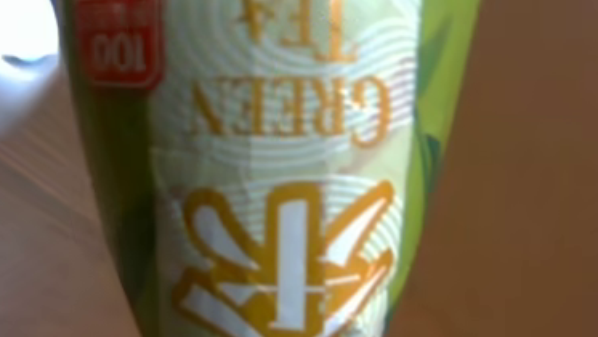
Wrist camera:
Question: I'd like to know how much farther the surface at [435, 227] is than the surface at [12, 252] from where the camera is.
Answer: With the surface at [12, 252] set to zero depth, the surface at [435, 227] sits at 20.6 cm.

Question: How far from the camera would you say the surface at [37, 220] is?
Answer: The depth of the surface at [37, 220] is 31.3 cm.

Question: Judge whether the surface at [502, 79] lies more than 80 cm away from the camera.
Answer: no

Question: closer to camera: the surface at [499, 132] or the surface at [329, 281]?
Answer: Between the surface at [329, 281] and the surface at [499, 132], the nearer to the camera turns out to be the surface at [329, 281].

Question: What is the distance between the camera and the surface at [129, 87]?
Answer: Relative to the camera, the surface at [129, 87] sits at a depth of 6.0 cm.

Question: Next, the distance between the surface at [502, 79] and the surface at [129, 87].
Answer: The Euclidean distance from the surface at [502, 79] to the surface at [129, 87] measures 33.9 cm.

